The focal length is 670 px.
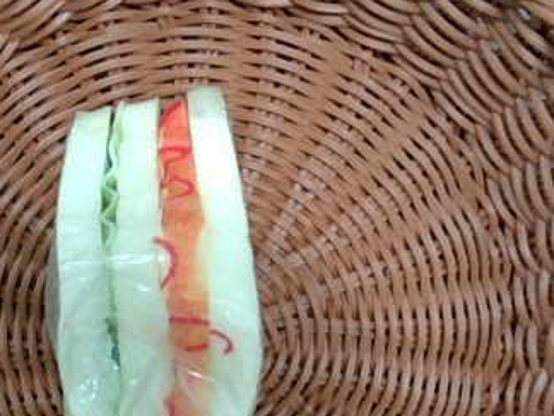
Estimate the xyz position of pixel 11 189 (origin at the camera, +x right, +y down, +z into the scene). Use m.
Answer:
(-0.090, -0.007, 0.219)

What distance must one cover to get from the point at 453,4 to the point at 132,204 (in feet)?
0.371

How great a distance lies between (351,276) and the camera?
0.232 meters

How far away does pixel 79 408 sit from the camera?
135mm

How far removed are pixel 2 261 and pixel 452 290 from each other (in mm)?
155

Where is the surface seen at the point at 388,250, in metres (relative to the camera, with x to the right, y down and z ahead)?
(0.038, 0.015, 0.234)

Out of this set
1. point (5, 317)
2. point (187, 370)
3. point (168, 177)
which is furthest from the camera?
point (5, 317)

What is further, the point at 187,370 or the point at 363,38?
the point at 363,38

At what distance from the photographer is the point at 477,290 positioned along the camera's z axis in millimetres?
237

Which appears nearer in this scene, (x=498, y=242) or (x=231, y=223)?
(x=231, y=223)

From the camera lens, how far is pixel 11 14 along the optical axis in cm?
20.4

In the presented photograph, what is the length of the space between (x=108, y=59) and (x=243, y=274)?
4.18 inches

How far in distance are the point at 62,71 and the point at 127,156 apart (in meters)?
0.073

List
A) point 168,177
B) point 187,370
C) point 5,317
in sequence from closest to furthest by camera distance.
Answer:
point 187,370 → point 168,177 → point 5,317

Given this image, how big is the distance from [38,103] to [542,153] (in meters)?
0.163

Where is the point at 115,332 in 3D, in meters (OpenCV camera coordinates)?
(-0.036, 0.027, 0.142)

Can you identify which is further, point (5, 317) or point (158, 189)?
point (5, 317)

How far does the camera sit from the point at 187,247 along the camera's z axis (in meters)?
0.153

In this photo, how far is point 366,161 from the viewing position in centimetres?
23.1

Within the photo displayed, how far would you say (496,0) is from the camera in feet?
0.640

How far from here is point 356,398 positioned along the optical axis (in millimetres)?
233

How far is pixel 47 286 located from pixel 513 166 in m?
0.156

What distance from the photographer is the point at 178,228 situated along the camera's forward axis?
6.11 inches
